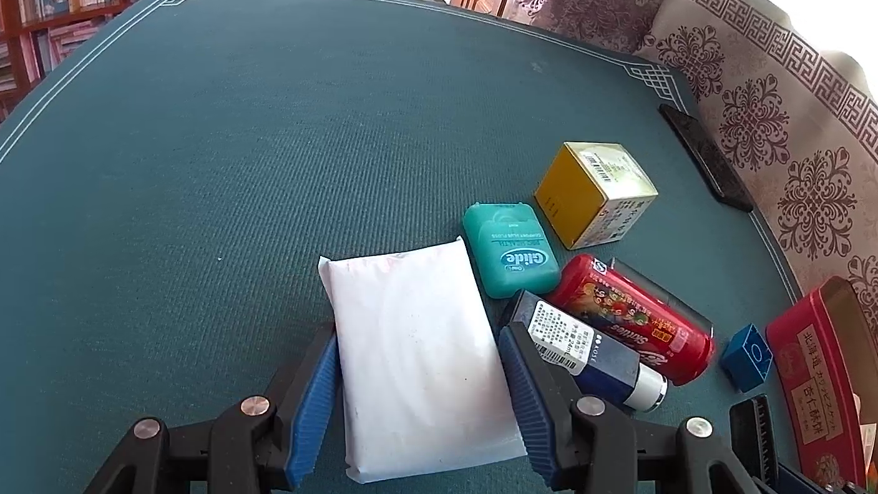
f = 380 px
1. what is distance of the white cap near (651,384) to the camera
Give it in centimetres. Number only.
14
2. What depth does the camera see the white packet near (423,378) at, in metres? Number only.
0.10
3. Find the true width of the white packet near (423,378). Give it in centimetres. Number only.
5
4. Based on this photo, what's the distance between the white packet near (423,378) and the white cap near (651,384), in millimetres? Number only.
113
